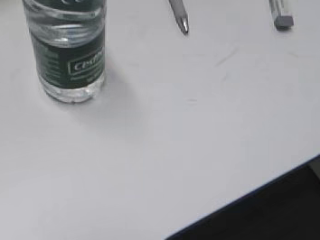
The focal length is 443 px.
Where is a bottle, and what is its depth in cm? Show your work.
Pixel: (68, 35)
Edges: (30, 35), (105, 35)
Size in the image = 105 - 30 = 75 px
Actual size ≈ 5.3 cm
Depth = focal length * actual size / size in the image = 443 * 5.3 / 75 = 31.3 cm
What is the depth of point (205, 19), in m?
0.430
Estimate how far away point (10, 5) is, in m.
0.426
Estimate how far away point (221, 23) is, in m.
0.428
